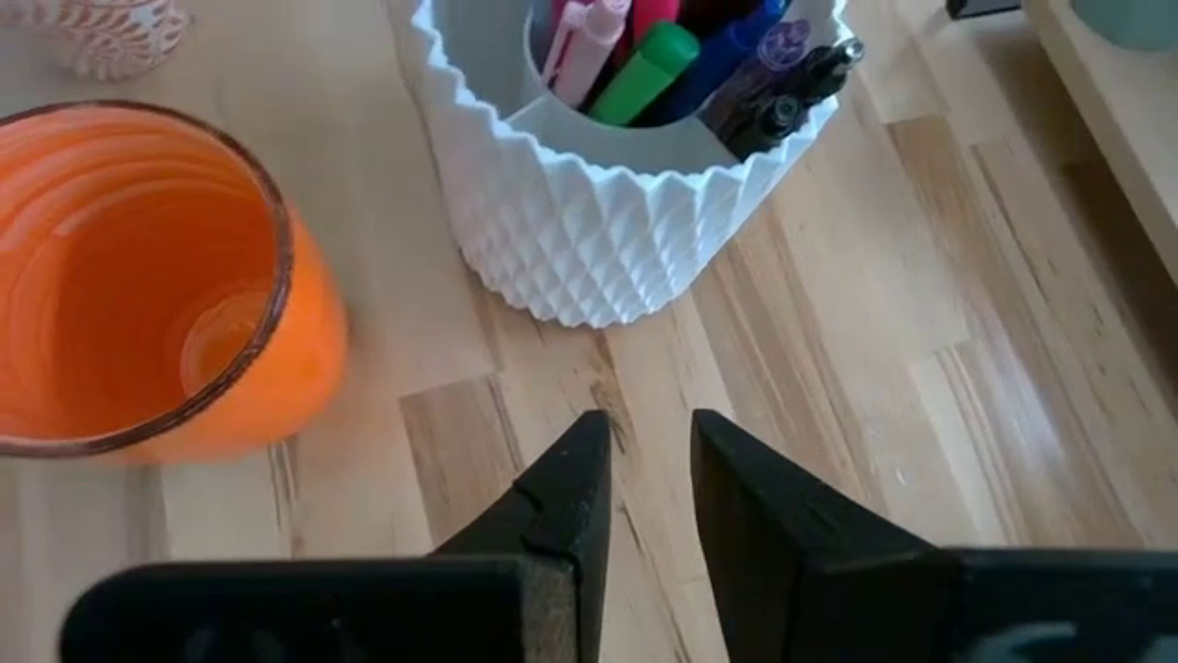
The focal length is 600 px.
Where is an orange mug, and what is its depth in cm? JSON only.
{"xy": [173, 334], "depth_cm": 21.9}
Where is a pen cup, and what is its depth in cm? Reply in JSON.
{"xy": [599, 209], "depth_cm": 15.2}
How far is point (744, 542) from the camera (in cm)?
7.8
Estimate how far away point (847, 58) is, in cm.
13.5
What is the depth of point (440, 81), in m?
0.144
